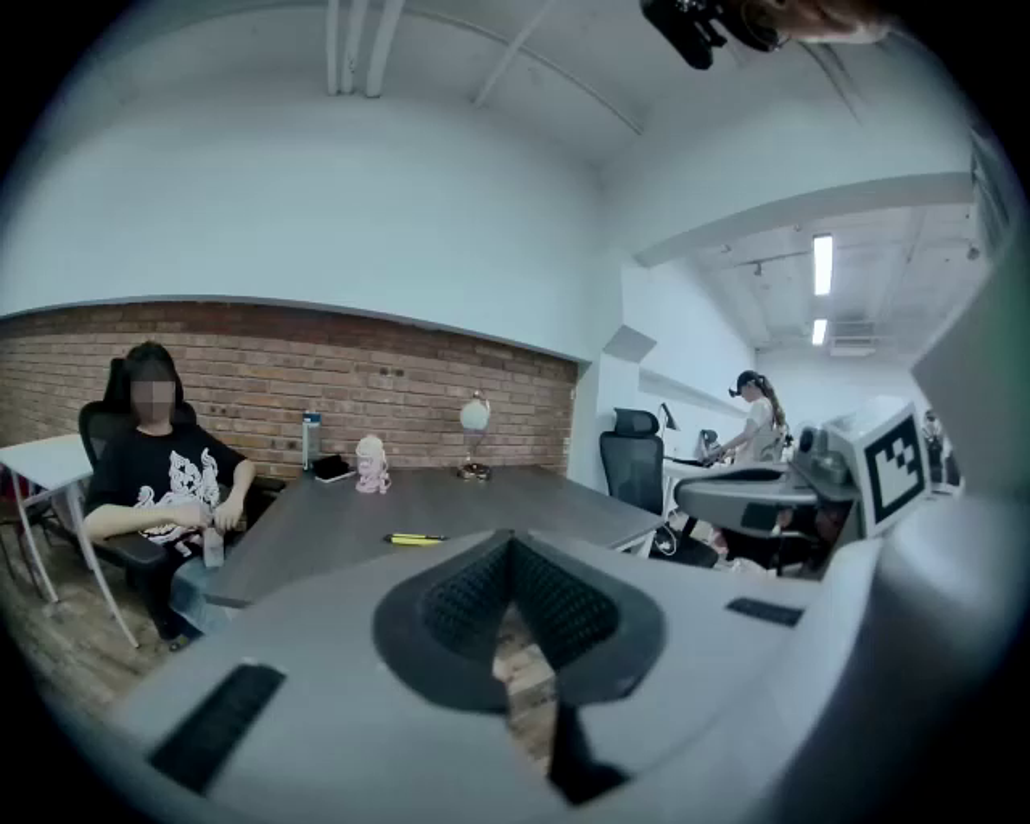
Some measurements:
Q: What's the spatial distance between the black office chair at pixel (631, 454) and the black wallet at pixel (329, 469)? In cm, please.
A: 151.6cm
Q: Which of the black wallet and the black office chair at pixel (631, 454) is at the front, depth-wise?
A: the black wallet
